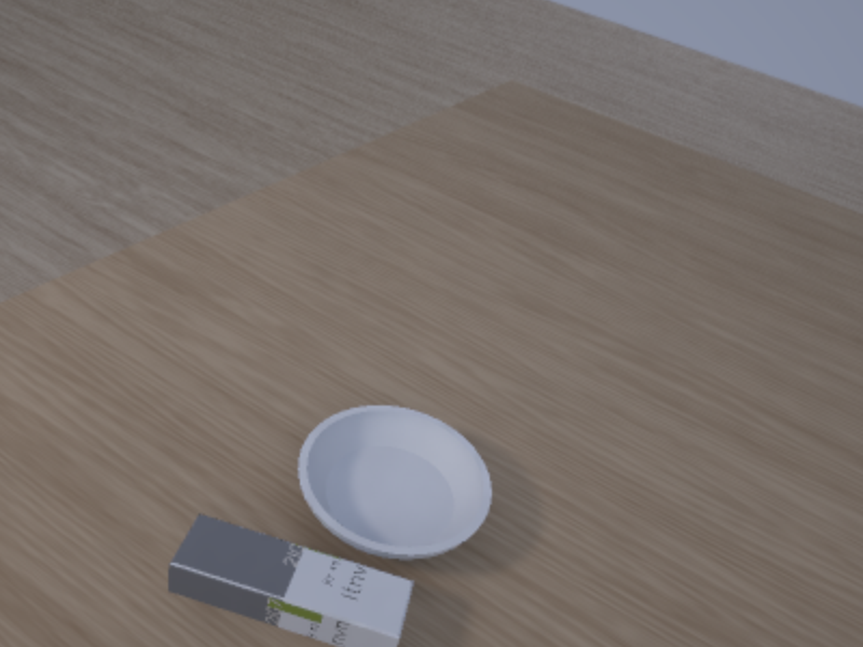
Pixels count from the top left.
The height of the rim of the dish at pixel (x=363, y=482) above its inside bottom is 13 mm.
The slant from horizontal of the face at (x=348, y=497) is 0°.
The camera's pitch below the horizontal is 34°.
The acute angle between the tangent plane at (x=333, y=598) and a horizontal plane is 0°.
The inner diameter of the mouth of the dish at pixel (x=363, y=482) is 72 mm.
